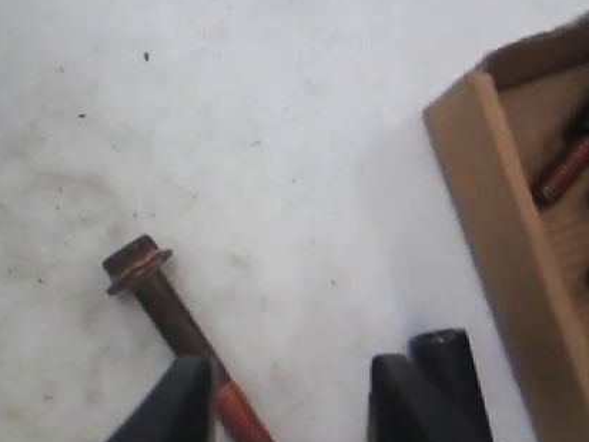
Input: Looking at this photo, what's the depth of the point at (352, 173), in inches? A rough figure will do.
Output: Estimated at 9 inches.
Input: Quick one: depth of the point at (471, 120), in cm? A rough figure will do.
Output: 20 centimetres.
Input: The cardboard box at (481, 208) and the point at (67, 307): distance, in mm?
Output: Just about 124 millimetres.
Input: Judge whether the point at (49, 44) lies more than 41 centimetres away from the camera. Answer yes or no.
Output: No.
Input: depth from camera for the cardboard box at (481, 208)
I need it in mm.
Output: It's about 211 millimetres away.
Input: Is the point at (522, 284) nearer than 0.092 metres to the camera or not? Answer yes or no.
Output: No.
